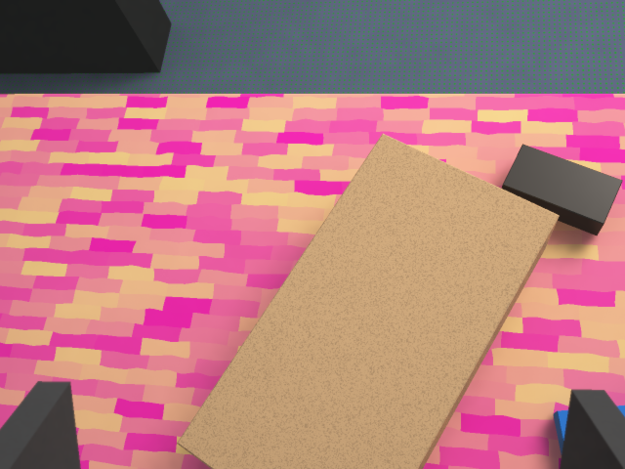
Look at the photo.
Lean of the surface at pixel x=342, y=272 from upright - 90°
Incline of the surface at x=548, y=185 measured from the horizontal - 0°
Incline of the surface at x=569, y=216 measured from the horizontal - 89°
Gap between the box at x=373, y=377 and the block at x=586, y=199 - 20 millimetres
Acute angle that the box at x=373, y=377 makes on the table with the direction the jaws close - 58°
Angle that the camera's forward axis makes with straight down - 24°
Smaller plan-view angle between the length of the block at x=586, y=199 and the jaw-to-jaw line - 28°
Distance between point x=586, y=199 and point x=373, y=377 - 181 millimetres
